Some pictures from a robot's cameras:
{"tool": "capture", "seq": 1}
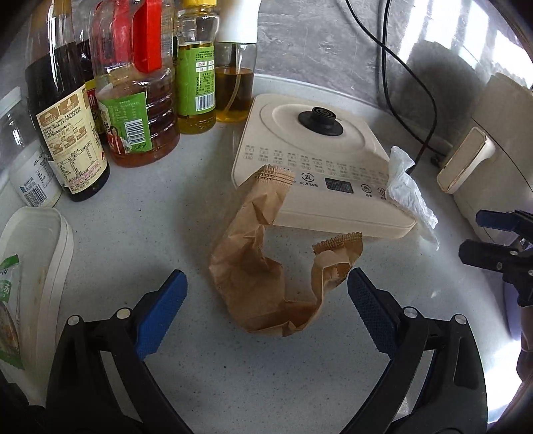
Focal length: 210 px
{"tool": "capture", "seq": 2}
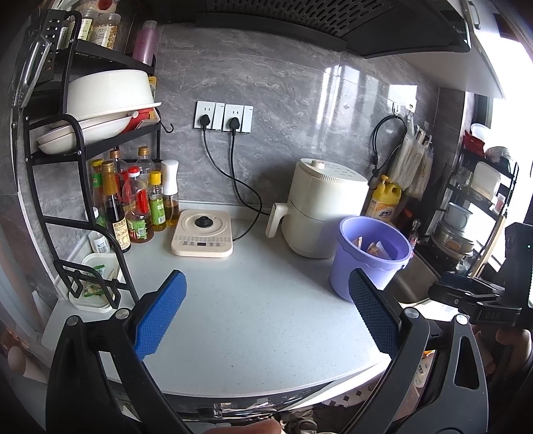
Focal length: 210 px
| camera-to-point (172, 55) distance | 43.3cm |
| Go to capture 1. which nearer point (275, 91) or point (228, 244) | point (228, 244) |
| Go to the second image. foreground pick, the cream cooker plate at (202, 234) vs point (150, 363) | point (150, 363) |
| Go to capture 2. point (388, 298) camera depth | 7.8cm |
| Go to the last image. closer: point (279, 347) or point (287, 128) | point (279, 347) |
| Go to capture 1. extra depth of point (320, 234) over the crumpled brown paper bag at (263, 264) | 3.7cm |
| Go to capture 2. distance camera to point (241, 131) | 59.3cm |
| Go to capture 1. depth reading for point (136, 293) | 10.6cm |
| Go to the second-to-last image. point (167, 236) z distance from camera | 13.6cm |
